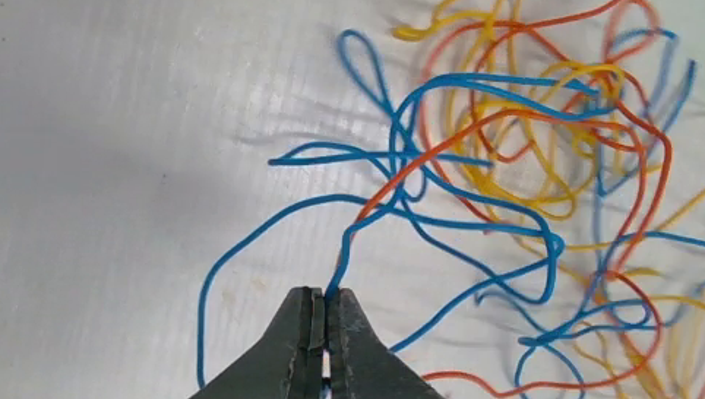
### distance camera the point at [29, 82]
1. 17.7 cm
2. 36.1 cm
1

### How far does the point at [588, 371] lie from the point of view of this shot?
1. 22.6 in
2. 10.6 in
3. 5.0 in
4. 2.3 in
2

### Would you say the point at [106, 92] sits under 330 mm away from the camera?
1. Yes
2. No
1

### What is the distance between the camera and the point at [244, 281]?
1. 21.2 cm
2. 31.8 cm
1

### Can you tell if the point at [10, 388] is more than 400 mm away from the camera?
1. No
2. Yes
1

